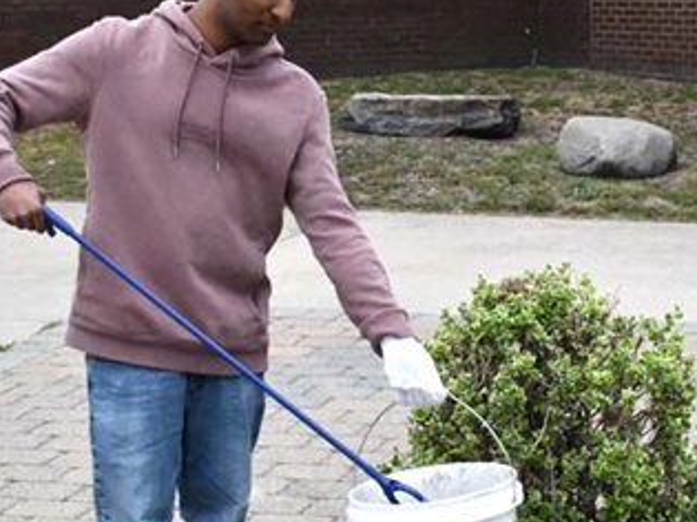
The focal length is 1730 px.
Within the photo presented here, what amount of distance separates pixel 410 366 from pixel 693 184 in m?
8.54

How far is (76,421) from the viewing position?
678 centimetres

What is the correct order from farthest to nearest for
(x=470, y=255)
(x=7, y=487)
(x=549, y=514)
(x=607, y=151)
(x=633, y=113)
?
1. (x=633, y=113)
2. (x=607, y=151)
3. (x=470, y=255)
4. (x=7, y=487)
5. (x=549, y=514)

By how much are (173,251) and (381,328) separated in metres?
0.46

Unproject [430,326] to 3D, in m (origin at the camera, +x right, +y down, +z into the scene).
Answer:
(0.38, 0.30, 8.01)

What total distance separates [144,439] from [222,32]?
86cm

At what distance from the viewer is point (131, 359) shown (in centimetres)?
360

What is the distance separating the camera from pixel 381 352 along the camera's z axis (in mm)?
3551

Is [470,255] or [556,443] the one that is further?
[470,255]

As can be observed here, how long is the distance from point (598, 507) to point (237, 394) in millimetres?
814

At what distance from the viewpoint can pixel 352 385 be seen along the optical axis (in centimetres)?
715

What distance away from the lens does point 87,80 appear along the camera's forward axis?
11.9 feet

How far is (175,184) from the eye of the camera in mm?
3597

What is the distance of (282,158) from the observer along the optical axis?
12.0 ft

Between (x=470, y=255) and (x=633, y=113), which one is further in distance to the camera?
(x=633, y=113)

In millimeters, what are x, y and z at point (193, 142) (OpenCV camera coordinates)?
(-321, -246, 3607)

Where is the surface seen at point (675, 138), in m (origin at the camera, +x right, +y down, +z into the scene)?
(2.50, -0.94, 13.08)

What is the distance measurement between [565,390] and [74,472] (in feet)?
9.57

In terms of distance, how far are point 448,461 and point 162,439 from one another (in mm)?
607

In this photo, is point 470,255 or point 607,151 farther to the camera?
point 607,151

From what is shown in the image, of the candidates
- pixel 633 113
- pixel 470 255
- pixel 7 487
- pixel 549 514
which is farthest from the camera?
pixel 633 113

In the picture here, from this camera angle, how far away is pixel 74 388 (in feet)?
23.9

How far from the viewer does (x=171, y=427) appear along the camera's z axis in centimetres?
364
